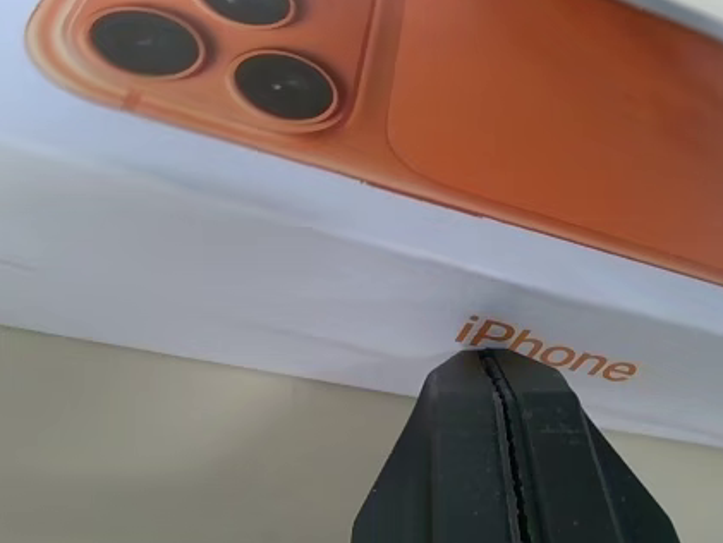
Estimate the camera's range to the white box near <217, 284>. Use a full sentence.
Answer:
The z-distance from the camera to the white box near <217, 284> is 9.5 cm.
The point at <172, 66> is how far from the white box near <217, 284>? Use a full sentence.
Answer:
A straight line from the white box near <217, 284> to the point at <172, 66> would be 2.9 cm long.
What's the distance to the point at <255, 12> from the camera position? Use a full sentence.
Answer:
Along the camera's viewing axis, the point at <255, 12> is 10.2 cm out.
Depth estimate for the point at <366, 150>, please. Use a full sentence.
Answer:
The camera depth at the point at <366, 150> is 9.0 cm.
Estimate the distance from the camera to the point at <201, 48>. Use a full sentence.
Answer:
From the lens, the point at <201, 48> is about 9.4 cm away.
